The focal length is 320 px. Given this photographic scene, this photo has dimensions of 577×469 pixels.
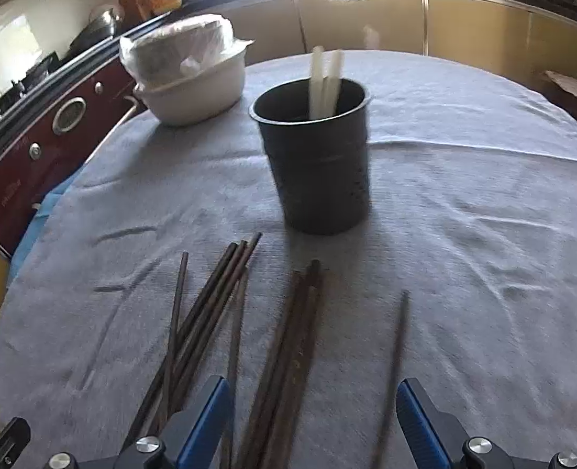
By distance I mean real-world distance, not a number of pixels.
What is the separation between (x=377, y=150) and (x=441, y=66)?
1.101 ft

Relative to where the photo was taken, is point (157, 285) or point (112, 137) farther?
point (112, 137)

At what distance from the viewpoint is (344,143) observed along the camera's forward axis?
196mm

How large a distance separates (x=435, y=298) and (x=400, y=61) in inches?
19.57

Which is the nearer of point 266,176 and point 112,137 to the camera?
point 266,176

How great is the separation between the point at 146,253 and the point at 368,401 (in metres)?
0.23

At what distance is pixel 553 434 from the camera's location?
11.5 centimetres

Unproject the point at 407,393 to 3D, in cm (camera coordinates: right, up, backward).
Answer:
(4.1, -5.3, -9.5)

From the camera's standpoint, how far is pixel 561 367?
141 millimetres

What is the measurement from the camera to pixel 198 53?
1.241ft

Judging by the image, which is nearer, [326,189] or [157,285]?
[326,189]

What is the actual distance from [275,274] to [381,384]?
11.1cm

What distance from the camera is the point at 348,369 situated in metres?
0.18

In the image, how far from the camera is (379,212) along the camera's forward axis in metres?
0.26

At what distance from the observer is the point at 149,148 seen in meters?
0.44

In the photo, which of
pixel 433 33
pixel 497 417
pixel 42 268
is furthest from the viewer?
pixel 433 33

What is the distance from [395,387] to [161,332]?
0.565ft

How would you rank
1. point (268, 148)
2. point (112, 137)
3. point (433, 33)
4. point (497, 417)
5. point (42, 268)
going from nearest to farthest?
point (497, 417)
point (268, 148)
point (42, 268)
point (112, 137)
point (433, 33)

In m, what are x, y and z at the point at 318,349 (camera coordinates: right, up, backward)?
(0.019, -0.071, -0.191)

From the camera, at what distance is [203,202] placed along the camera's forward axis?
0.32 m

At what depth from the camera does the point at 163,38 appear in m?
0.35

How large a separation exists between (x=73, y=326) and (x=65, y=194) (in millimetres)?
271

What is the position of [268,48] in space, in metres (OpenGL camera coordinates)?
(-0.081, 0.671, -1.014)
